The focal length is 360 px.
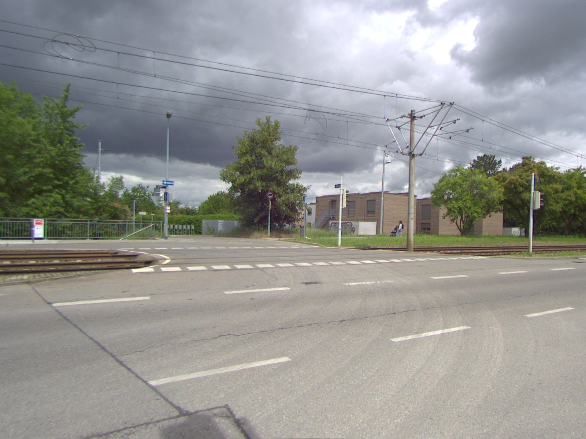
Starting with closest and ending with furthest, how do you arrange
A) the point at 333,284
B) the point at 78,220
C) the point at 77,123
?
the point at 333,284 → the point at 78,220 → the point at 77,123

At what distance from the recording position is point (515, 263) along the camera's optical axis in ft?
43.2

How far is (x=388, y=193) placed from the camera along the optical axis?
4903 centimetres

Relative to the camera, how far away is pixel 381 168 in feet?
121

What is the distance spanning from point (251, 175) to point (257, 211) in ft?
9.60

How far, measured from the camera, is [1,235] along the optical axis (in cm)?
2304

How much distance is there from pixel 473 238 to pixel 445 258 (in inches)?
697

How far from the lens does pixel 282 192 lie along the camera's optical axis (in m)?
28.3

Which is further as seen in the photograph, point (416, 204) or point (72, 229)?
point (416, 204)

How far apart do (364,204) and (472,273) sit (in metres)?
41.1

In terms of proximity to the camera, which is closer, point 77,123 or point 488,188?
point 77,123

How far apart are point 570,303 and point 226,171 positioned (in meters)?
26.2

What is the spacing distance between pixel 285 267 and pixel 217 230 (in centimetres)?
2310

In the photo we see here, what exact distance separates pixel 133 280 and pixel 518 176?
37.5 m

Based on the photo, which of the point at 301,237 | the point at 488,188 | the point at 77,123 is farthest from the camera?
the point at 488,188

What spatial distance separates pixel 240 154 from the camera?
97.5 feet

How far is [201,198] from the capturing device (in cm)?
7503

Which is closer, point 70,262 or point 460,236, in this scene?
point 70,262

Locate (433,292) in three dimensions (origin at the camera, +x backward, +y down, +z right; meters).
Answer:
(-7.58, 1.51, 3.03)

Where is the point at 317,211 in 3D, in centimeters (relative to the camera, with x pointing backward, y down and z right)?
(-6108, -129, 423)

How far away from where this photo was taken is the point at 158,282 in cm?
811

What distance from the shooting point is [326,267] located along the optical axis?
1085cm

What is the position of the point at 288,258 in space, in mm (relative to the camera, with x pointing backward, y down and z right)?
(-12394, 1270, -141)
